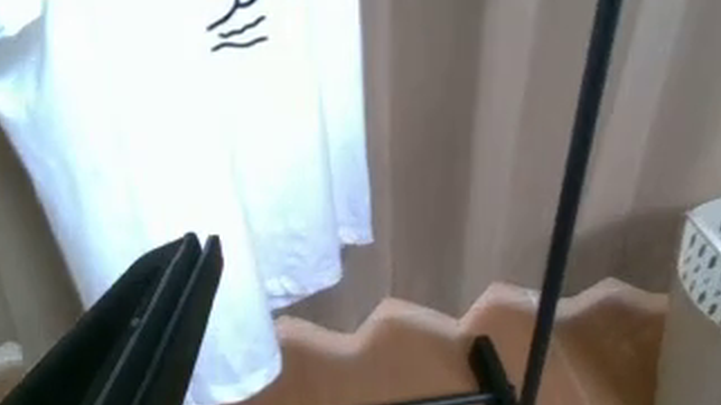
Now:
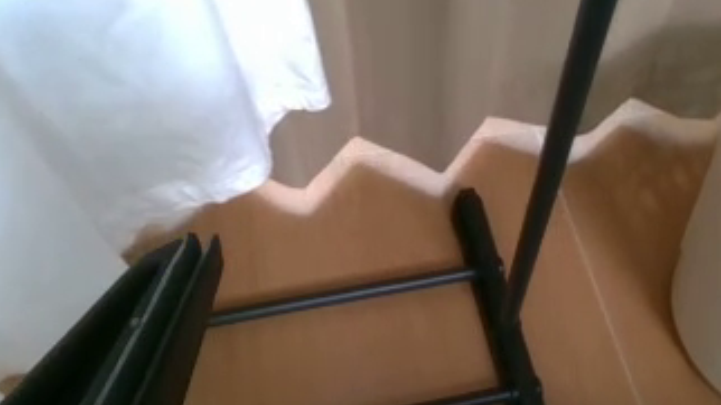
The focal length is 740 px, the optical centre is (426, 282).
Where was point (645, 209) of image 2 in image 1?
[625, 354]
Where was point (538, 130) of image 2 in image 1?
[532, 293]
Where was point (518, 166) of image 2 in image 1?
[520, 319]
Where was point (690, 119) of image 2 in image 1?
[654, 293]
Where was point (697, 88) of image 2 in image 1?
[657, 262]
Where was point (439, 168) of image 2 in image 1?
[456, 316]
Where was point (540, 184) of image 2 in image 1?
[546, 283]
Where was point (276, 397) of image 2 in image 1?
out of view
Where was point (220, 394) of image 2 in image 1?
out of view
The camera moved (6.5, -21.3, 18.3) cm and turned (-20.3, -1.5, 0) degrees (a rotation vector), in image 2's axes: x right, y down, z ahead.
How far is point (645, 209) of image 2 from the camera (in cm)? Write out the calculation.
Same point in image 1: (625, 354)
Lens distortion: small
With the camera's turn undone = (625, 354) rotated by (20.3, 1.5, 0) degrees = (652, 87)
Shift in y = 87 − 209 = -122 px
Pixels from centre = 87 − 282 = -195 px
Depth = (focal length × move down − pixels from centre × move ahead) ÷ shift = (740 × (-21.3) − (-195) × 18.3) ÷ (-122) = (-15762 − (-3568.5)) ÷ (-122) = -12193.5 ÷ (-122) = 99.9 cm
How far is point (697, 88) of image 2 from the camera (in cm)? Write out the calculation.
Same point in image 1: (657, 262)
Lens distortion: small
With the camera's turn undone = (657, 262) rotated by (20.3, 1.5, 0) degrees = (697, -16)
Shift in y = -16 − 88 = -104 px
Pixels from centre = -16 − 282 = -298 px
Depth = (focal length × move down − pixels from centre × move ahead) ÷ shift = (740 × (-21.3) − (-298) × 18.3) ÷ (-104) = (-15762 − (-5453.4)) ÷ (-104) = -10308.6 ÷ (-104) = 99.1 cm
